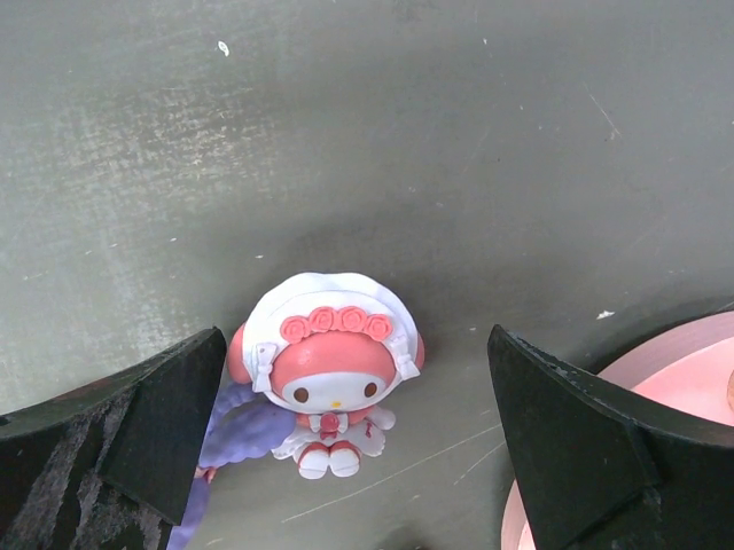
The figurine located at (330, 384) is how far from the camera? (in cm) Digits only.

12.4

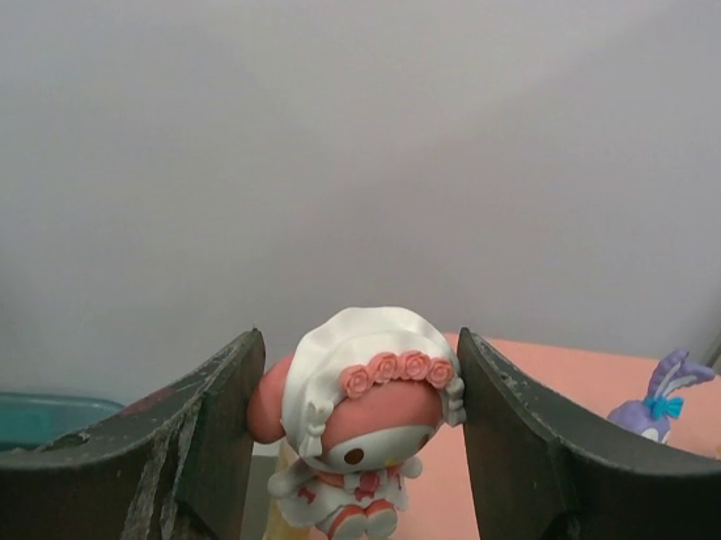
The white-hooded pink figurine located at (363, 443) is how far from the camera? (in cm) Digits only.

11.9

